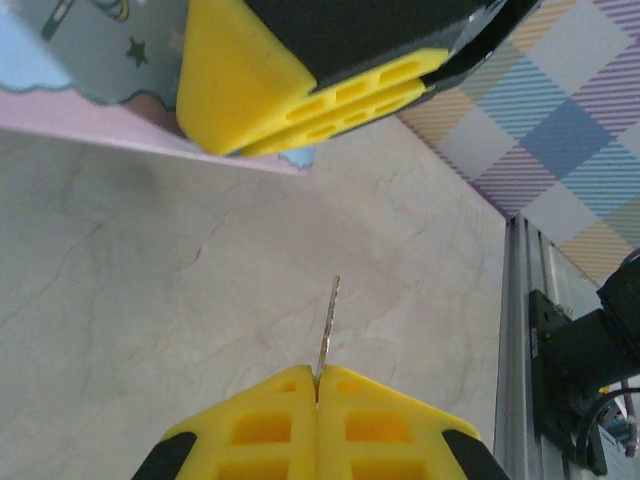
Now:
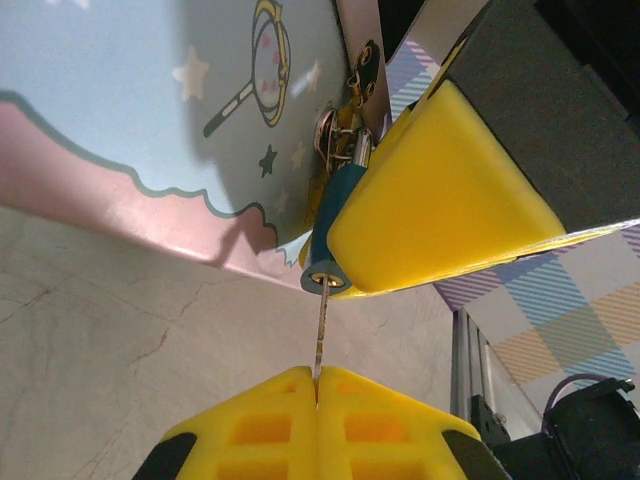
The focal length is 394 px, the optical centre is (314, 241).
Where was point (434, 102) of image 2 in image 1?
moved
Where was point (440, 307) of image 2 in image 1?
[489, 215]
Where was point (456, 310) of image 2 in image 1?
[512, 217]
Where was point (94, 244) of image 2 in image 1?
[130, 189]
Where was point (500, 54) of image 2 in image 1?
out of view
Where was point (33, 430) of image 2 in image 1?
[108, 316]
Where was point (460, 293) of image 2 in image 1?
[513, 198]
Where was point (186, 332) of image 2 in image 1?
[217, 248]
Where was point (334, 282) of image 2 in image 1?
moved
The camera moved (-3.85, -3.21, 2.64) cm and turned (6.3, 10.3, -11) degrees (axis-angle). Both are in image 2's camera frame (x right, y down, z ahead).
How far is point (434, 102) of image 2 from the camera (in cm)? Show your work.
In image 1: it moved, so can't triangulate
Estimated depth: about 7.0 cm
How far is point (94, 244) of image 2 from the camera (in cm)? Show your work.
In image 1: (130, 189)
Lens distortion: small
Without the rotation = (130, 189) rotated by (-6.3, -10.3, 11) degrees = (50, 185)
Parallax in y = 185 - 244 = -59 px
Pixels from centre = 185 - 241 = -56 px
Depth = (focal length * move down - pixels from centre * move ahead) / parallax = (394 * (-3.21) - (-56) * 2.64) / (-59) = (-1264.74 - (-147.84)) / (-59) = -1116.9 / (-59) = 18.9 cm
